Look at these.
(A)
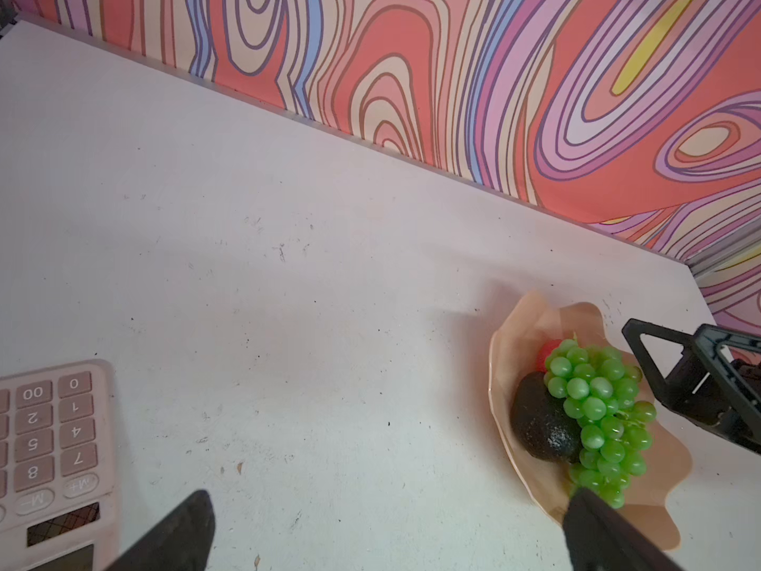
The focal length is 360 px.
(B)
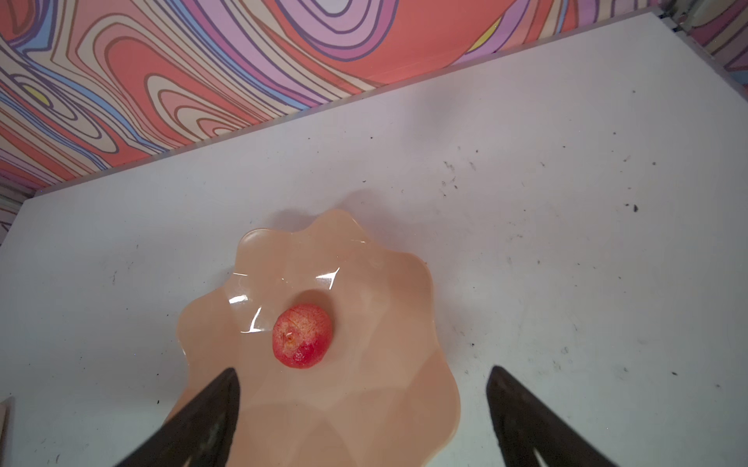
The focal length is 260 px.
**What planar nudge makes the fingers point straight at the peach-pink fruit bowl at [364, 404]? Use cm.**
right: 0.7 cm, then down: 14.6 cm

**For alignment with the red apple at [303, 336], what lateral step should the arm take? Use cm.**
left: 4.8 cm

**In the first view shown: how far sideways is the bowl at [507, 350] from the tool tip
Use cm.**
right: 13.6 cm

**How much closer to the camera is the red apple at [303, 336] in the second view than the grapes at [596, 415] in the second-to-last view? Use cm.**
8.5 cm

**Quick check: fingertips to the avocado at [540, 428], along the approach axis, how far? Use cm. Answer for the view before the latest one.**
19.2 cm

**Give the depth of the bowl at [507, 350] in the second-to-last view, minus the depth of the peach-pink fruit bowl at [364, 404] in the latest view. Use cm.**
15.6 cm

